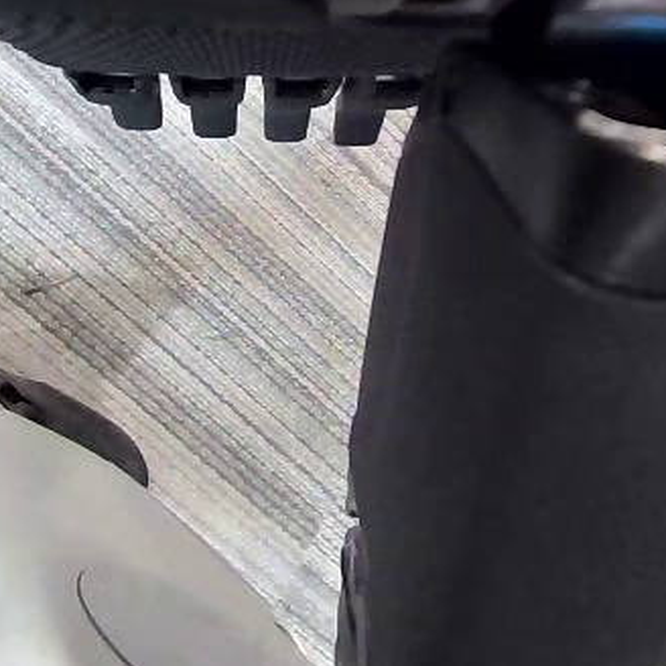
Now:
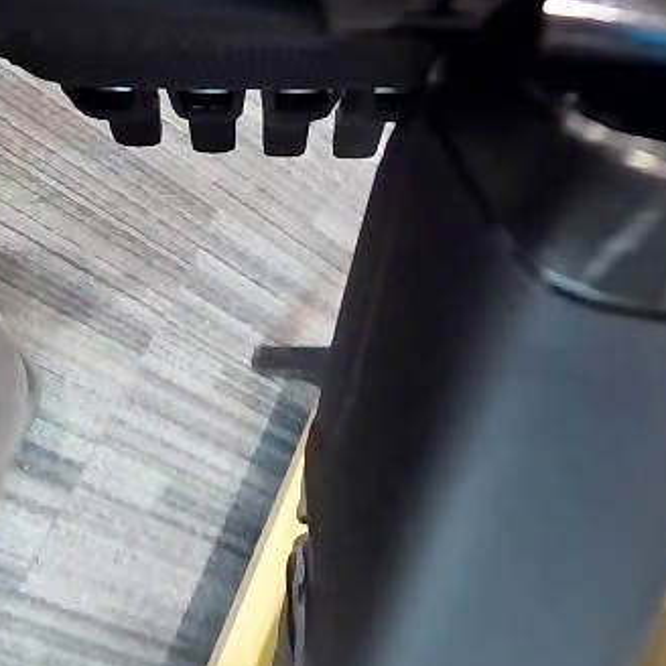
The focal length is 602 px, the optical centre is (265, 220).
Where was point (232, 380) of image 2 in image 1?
hidden
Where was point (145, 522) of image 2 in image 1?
out of view
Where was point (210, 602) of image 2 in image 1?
out of view
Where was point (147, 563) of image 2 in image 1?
out of view
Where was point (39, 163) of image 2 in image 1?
[224, 295]
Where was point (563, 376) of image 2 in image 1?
moved
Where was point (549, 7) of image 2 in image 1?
moved
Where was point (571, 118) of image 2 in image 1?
on the gripper
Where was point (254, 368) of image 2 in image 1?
hidden
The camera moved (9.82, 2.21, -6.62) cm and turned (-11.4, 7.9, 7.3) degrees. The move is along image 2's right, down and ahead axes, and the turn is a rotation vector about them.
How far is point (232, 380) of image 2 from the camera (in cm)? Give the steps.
Match in image 1: hidden, so can't triangulate
Depth ≈ 55.6 cm
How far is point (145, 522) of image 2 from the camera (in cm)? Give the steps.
Match in image 1: out of view, so can't triangulate
Depth ≈ 51.0 cm
